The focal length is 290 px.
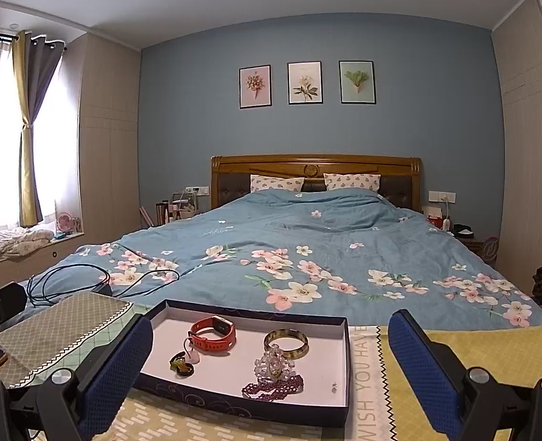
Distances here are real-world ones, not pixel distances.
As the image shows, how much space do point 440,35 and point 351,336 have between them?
2775 mm

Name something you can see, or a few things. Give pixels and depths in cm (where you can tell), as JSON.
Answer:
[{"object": "purple bead bracelet", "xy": [273, 388]}, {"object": "red smartwatch", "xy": [214, 333]}, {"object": "gold bangle", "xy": [286, 344]}, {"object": "shallow dark blue box", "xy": [247, 404], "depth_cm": 24.4}]

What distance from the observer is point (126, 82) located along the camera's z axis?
2561 mm

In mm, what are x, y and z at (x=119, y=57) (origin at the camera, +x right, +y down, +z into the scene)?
(-1558, -1710, 2387)

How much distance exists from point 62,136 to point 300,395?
9.401 feet

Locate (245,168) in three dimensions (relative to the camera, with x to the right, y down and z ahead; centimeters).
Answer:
(-22.3, -45.1, 250.1)

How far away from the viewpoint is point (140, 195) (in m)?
2.968

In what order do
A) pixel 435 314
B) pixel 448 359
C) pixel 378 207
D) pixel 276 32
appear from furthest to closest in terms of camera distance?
1. pixel 276 32
2. pixel 378 207
3. pixel 435 314
4. pixel 448 359

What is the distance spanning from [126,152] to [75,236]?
103.5cm

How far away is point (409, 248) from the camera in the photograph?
3.827 feet

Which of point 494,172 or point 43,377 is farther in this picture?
point 494,172

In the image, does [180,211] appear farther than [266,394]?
Yes

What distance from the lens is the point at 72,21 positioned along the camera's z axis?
165.2 cm

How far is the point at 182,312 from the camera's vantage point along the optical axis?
1.486 ft

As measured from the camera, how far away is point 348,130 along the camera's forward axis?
7.572 feet

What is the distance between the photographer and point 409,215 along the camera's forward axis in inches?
71.74

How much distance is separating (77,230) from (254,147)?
70.64 inches

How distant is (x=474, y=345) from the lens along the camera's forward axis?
1.068ft
